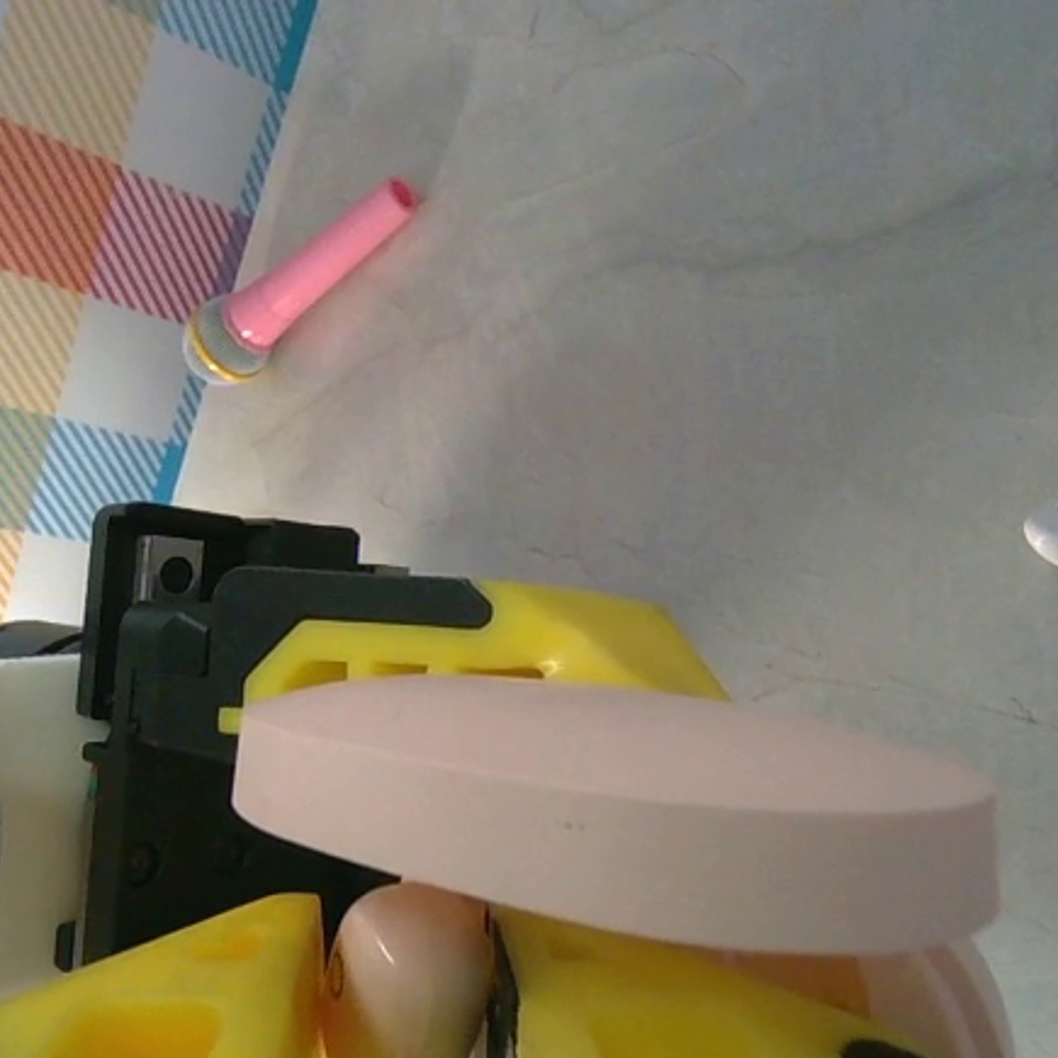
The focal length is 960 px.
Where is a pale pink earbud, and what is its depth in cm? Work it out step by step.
Location: (400, 1015)
Edge pixels: (328, 978), (482, 1014)
Span in the image = √((482 − 328)² + (1014 − 978)²) = 158 px
Actual span ≈ 1.4 cm
Distance from the camera = focal length × actual span ÷ span in the image = 960 × 1.4 ÷ 158 = 8.5 cm
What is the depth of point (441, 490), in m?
0.45
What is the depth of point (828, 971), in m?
0.08
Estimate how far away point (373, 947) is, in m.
0.08
